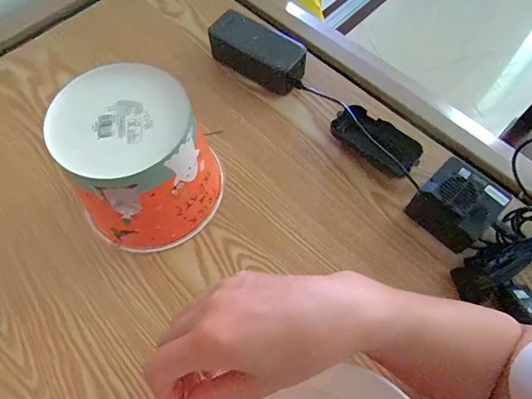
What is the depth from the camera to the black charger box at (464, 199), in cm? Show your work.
Edge pixels: (483, 175), (433, 236)
Real span across the view ≈ 8.8 cm
Span in pixels = sqrt((483 - 433)^2 + (236 - 175)^2) = 79 px
Focal length ≈ 400 px
Depth = focal length * real span / span in pixels = 400 * 8.8 / 79 = 44.6 cm
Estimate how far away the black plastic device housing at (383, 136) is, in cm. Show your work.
Edge pixels: (337, 113), (415, 166)
Real span across the view ≈ 11.5 cm
Span in pixels = sqrt((415 - 337)^2 + (166 - 113)^2) = 94 px
Depth = focal length * real span / span in pixels = 400 * 11.5 / 94 = 48.9 cm
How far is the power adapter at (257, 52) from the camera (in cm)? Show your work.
Edge pixels: (210, 25), (302, 78)
Real span across the view ≈ 14.2 cm
Span in pixels = sqrt((302 - 210)^2 + (78 - 25)^2) = 106 px
Depth = focal length * real span / span in pixels = 400 * 14.2 / 106 = 53.6 cm
